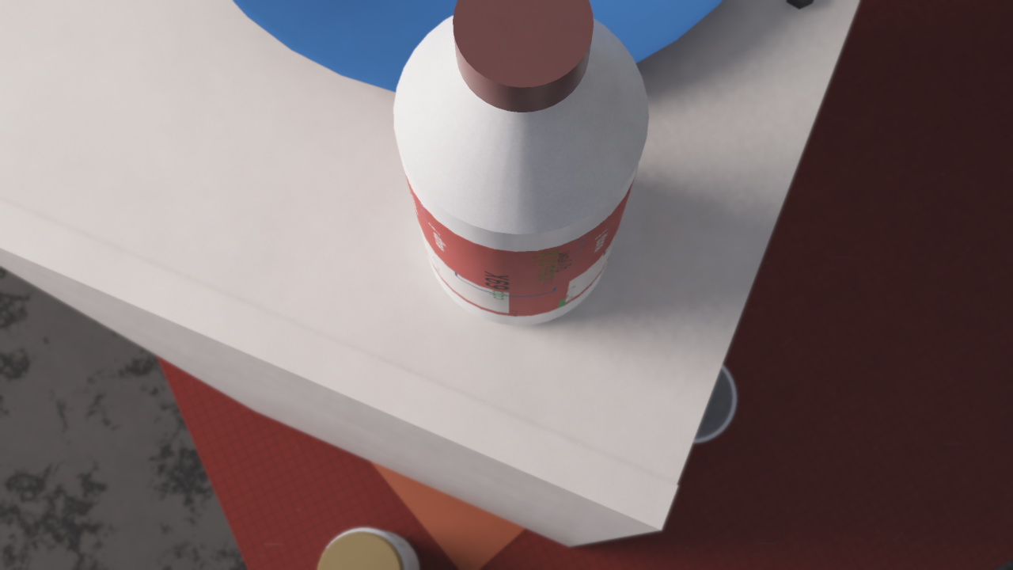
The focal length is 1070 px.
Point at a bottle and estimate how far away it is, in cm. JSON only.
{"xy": [520, 153], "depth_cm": 24.8}
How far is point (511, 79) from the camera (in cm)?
22.4
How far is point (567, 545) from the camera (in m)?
0.920
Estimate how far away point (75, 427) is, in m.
1.679
